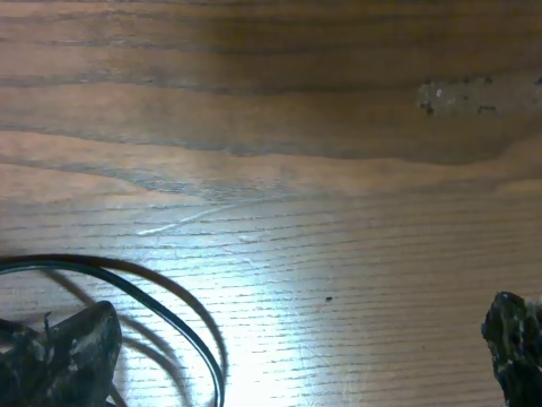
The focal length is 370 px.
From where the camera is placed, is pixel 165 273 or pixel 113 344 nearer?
pixel 113 344

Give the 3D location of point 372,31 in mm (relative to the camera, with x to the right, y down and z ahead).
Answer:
(44, -74, 154)

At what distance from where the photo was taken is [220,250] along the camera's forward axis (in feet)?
0.561

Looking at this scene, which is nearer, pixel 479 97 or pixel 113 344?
pixel 113 344

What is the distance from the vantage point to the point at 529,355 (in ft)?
0.246

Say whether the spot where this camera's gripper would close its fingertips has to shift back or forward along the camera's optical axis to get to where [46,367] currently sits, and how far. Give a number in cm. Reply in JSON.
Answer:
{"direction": "back", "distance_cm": 2.4}

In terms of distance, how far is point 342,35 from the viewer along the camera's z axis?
154 mm

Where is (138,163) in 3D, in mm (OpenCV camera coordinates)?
(-57, -17, 163)

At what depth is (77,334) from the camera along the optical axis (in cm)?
8.0

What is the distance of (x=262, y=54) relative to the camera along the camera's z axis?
0.510 feet

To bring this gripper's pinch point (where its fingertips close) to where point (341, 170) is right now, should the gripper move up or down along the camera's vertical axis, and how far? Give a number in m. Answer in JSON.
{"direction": "up", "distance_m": 0.050}

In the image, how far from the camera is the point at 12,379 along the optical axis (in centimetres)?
6.4

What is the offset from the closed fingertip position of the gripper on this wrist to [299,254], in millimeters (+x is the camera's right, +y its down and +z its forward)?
(8, -10, 78)

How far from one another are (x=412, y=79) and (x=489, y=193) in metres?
0.066

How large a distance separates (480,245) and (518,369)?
108 millimetres

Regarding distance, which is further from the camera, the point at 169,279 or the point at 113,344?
the point at 169,279

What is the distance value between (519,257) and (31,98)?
236 mm

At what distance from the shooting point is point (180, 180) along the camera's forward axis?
0.164 metres

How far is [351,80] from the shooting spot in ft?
0.518

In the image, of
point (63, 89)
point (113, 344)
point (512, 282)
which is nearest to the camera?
point (113, 344)

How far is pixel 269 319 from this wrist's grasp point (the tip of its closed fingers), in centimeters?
8.6

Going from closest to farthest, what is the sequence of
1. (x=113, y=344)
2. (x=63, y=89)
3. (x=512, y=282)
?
(x=113, y=344), (x=63, y=89), (x=512, y=282)

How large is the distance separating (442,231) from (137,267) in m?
0.144

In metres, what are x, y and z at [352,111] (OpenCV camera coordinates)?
(0.036, -0.041, 0.160)

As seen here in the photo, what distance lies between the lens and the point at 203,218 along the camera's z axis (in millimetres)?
168

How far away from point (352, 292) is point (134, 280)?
103mm

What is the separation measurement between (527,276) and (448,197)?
6.2cm
